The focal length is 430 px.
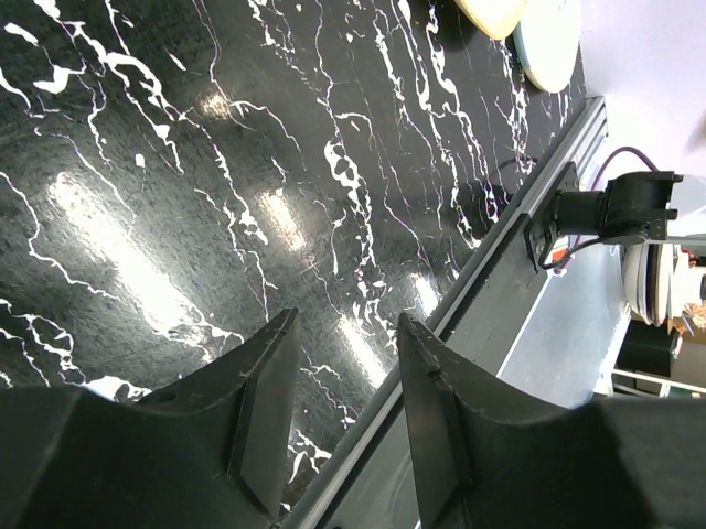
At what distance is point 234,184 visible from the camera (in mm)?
265

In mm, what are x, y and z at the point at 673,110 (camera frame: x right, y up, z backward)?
(553, 274, -737)

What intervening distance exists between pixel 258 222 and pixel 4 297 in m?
0.14

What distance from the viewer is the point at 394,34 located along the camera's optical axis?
36.1 cm

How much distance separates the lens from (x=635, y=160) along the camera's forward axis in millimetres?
822

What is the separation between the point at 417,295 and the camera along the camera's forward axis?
1.360 ft

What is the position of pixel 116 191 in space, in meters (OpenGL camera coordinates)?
(-0.122, 0.040, -0.218)

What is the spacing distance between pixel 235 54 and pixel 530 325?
0.52 meters

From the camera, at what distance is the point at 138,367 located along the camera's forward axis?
0.23 m

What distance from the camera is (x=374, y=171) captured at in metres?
0.36

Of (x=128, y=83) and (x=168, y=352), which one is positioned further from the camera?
(x=168, y=352)

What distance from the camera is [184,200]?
0.800 ft

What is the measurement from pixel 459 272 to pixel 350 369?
18.0 centimetres

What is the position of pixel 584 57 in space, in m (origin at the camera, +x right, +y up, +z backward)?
(0.408, 0.375, -0.757)

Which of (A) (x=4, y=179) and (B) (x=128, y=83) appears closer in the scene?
(A) (x=4, y=179)

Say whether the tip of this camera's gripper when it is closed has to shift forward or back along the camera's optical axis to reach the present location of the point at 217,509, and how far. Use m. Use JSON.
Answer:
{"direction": "back", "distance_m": 0.079}

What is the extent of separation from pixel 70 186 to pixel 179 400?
7.05 inches

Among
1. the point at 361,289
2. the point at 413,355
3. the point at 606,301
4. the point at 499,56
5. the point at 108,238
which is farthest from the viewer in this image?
the point at 606,301

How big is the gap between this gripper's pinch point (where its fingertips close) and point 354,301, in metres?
0.20

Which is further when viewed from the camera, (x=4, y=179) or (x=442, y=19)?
(x=442, y=19)

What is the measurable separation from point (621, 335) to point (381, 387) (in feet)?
2.90

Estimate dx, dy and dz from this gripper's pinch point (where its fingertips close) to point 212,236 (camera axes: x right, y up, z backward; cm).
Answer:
(-8.3, 3.9, -10.9)

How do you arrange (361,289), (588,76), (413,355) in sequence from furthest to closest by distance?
(588,76) → (361,289) → (413,355)

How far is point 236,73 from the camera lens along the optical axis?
26.1 cm

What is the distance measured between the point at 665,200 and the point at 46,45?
1.986ft

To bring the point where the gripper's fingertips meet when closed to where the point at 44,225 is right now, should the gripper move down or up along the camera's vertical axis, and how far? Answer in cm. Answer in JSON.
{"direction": "up", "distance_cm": 3.9}

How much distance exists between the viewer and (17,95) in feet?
0.61
